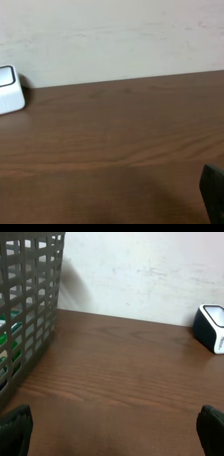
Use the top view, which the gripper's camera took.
Query: What distance separates the surface at 191,124 from the pale wall near 103,37 in cm?
Result: 31.6
Query: At what distance from the camera does the scanner near 3,90 appear in cm?
Result: 44.8
Query: Can you estimate how far the surface at 84,69 is from the surface at 201,82 in cm?
Result: 32.1
Query: Which is farther away in this picture, the surface at 201,82 or the surface at 8,145?
Result: surface at 201,82
